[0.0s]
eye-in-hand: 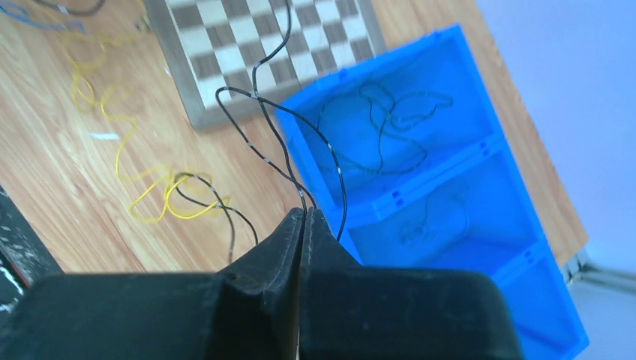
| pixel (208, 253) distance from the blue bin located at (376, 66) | 29.9 cm |
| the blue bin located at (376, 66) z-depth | 35.2 cm |
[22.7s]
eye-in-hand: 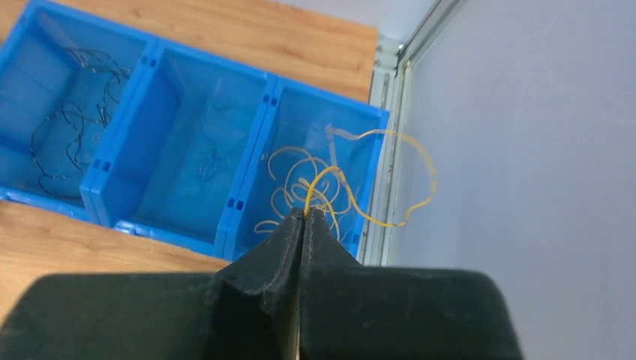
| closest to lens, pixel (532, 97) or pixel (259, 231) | pixel (532, 97) |
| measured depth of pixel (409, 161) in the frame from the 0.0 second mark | 46.8 cm |
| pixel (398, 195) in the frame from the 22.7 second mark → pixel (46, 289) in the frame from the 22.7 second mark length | 54.7 cm |
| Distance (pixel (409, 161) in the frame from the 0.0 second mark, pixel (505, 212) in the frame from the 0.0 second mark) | 14.6 cm |
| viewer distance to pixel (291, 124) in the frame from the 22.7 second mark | 50.6 cm |
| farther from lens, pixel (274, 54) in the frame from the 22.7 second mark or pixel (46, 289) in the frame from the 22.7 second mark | pixel (274, 54) in the frame from the 22.7 second mark |
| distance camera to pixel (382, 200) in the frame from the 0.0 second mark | 34.8 cm |
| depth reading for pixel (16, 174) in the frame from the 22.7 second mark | 41.6 cm |
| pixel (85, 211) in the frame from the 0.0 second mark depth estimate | 36.4 cm |
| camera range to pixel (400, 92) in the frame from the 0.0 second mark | 48.1 cm |
